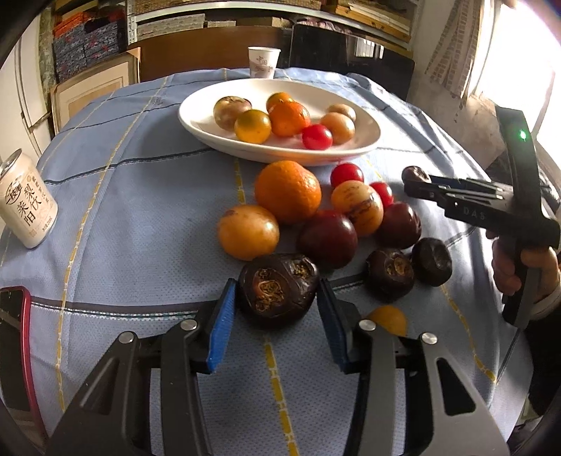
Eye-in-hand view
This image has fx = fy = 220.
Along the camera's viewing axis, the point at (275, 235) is 0.136 meters out.
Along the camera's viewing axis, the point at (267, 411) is 0.086 meters out.
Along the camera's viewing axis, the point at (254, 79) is 0.300 meters out.
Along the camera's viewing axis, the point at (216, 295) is 0.126 meters out.
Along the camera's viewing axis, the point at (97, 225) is 0.142 meters out.
